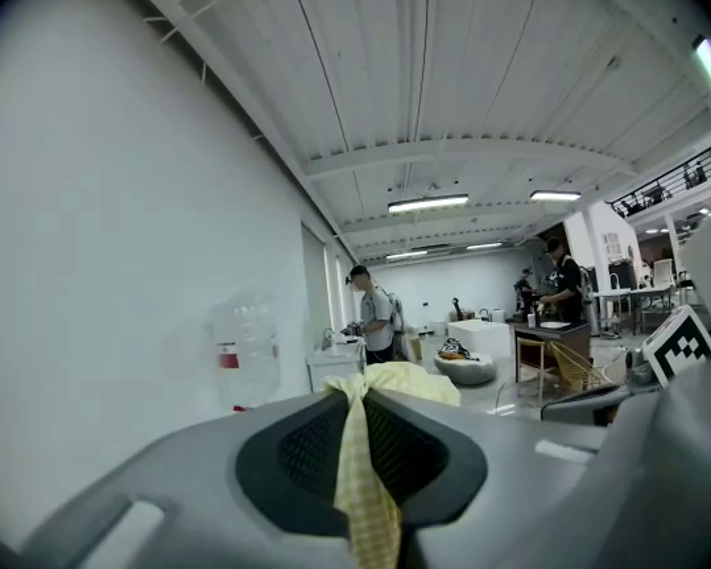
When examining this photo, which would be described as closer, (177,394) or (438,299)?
(177,394)

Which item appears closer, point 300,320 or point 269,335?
point 269,335

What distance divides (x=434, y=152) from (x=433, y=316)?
3.968 m

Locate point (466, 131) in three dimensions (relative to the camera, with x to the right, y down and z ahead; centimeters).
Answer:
(114.8, -158.9, 162.4)

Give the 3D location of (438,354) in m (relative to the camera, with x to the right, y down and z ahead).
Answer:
(1.216, 1.015, 2.688)

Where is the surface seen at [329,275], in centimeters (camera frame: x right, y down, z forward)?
(-48.4, -17.2, 362.1)

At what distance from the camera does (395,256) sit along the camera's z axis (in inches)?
187.95

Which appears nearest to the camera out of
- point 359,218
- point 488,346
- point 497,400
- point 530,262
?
point 497,400

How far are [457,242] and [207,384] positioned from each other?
16.856 feet

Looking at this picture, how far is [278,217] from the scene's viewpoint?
1684 millimetres

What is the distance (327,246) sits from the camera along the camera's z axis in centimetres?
368.1

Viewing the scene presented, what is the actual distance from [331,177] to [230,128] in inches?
55.37

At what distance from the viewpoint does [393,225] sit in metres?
3.609

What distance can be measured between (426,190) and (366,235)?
1688 mm

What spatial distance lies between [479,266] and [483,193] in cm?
234.3

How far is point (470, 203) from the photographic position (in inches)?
130.45

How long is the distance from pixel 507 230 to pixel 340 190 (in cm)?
436.9

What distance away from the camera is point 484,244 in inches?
173.43

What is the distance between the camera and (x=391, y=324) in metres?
1.937

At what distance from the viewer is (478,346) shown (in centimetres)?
287.5

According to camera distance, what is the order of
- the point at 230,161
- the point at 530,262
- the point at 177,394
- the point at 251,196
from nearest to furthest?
the point at 177,394 < the point at 230,161 < the point at 251,196 < the point at 530,262

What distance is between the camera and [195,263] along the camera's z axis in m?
0.767

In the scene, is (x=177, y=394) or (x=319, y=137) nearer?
(x=177, y=394)
